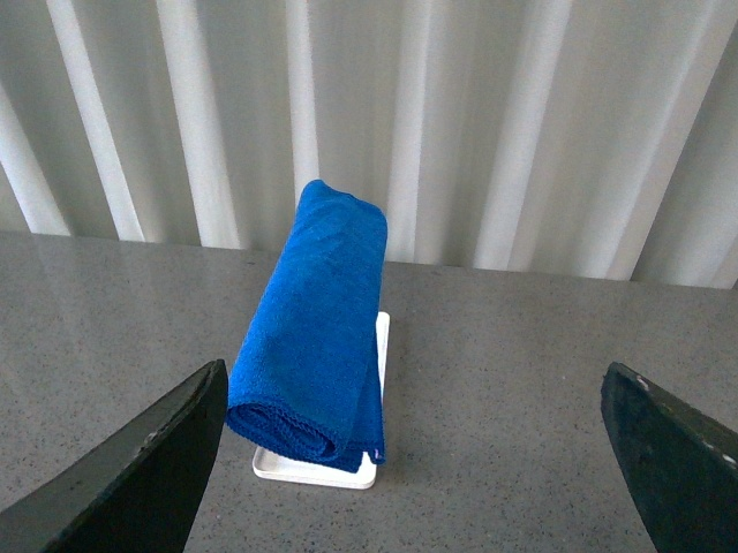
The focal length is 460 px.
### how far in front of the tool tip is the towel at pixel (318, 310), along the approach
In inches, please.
8.0 inches

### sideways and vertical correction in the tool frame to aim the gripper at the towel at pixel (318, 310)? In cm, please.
4.5 centimeters left, then 11.5 centimeters down

